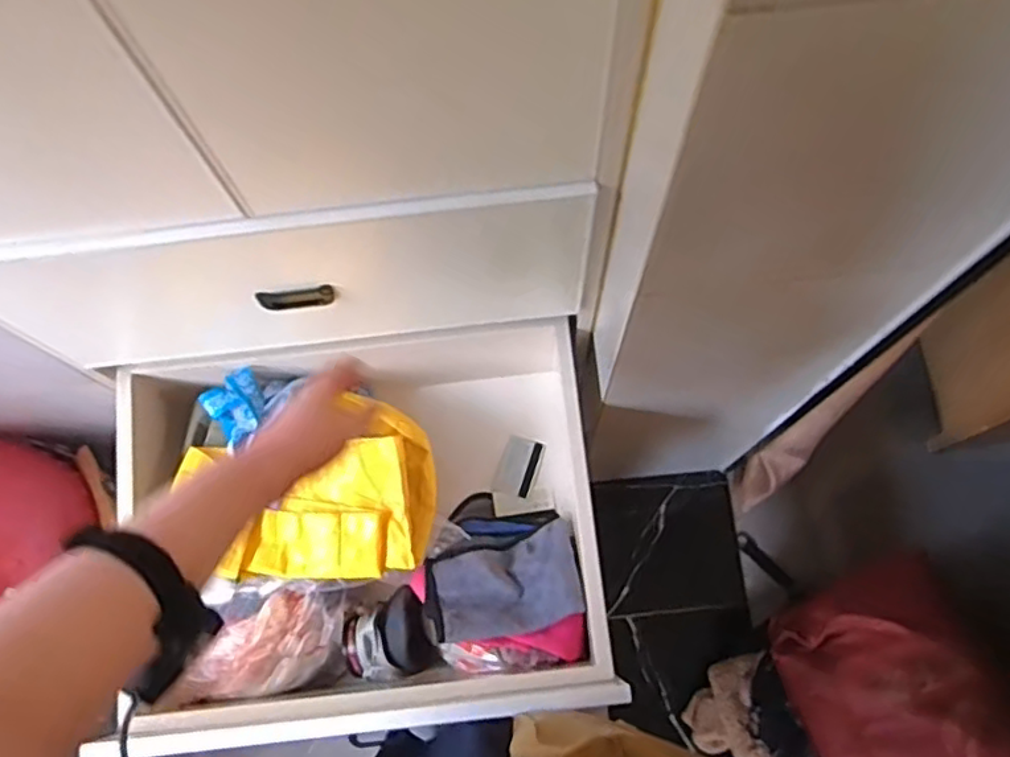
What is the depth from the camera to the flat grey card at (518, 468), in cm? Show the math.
Opposite edges: (526, 438), (508, 495)
Physical size parallel to the image plane ≈ 8.9 cm
Size in the image = √((526 - 508)² + (495 - 438)²) = 60 px
Focal length ≈ 740 px
Depth = focal length × physical size / size in the image = 740 × 8.9 / 60 = 109.8 cm
